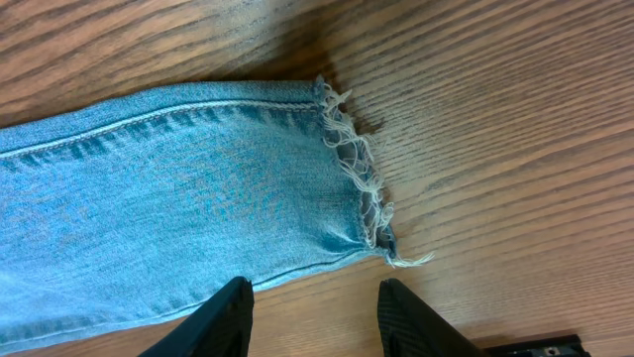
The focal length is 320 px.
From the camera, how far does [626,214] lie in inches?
6.92

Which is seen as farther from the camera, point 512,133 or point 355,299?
point 355,299

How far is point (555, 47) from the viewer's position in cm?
12.3

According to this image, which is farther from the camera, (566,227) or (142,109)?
(566,227)

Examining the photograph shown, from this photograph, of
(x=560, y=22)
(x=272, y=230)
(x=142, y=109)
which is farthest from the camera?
(x=272, y=230)

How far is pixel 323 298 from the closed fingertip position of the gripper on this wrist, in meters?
0.146

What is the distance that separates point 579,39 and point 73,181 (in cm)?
23.5

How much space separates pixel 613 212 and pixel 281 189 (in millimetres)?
182

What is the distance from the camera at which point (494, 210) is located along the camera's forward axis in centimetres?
17.6

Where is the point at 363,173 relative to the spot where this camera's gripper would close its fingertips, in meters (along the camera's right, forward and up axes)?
(0.024, 0.060, 0.037)

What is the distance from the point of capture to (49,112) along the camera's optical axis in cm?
14.4

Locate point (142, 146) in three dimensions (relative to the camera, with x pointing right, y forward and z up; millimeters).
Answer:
(-80, 149, 14)

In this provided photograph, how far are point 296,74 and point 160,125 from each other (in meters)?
0.064

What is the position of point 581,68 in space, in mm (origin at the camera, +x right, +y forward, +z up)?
(107, 128, 43)

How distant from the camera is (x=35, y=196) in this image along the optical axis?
0.171 m

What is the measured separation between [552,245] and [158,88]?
0.231 meters

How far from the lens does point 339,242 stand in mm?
184

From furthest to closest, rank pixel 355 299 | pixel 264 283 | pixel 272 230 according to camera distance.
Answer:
pixel 355 299 → pixel 264 283 → pixel 272 230

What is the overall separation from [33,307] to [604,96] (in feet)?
1.232

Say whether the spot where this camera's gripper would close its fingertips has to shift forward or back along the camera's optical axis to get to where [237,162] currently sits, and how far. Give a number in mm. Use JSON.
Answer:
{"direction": "forward", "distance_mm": 59}

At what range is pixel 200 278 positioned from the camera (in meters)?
0.213

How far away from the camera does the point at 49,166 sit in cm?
15.8

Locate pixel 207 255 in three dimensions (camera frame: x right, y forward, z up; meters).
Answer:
(-0.066, 0.198, -0.048)

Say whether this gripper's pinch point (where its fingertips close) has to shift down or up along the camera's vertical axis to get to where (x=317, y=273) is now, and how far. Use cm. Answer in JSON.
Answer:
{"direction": "down", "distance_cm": 2.9}

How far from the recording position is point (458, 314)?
0.242m
